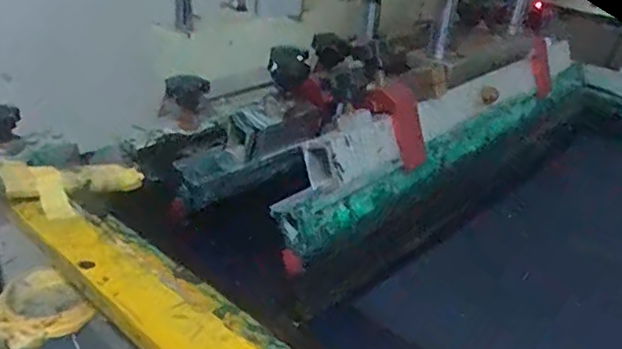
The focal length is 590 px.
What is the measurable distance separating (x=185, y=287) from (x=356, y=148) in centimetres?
17.2

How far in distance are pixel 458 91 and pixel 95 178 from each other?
0.348m

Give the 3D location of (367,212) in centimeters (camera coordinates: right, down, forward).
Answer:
(4.7, 3.2, 49.4)

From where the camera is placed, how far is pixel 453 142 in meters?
0.581

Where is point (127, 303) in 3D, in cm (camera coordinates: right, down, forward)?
(-12.2, 8.6, 39.1)

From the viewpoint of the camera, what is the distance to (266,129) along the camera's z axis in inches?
21.35

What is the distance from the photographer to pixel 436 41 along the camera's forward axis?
0.551 meters

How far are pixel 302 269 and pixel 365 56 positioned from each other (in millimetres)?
188

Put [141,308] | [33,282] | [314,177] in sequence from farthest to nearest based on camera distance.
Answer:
[33,282], [314,177], [141,308]

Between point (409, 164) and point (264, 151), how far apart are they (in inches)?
5.31

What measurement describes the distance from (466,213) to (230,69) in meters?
0.346

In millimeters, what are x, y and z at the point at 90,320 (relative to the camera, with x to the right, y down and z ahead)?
(-215, 143, 574)

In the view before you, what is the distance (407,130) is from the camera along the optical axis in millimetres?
523

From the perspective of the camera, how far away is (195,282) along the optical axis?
0.463 meters

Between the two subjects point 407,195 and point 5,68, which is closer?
point 407,195

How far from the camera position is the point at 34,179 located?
0.485 metres

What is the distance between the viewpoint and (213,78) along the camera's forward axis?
73.4cm

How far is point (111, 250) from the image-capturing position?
433mm

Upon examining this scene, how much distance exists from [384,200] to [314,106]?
120 mm

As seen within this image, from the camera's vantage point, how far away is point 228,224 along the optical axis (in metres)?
0.555

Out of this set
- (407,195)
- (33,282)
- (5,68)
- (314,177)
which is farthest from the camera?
(5,68)

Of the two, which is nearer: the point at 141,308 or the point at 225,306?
the point at 141,308
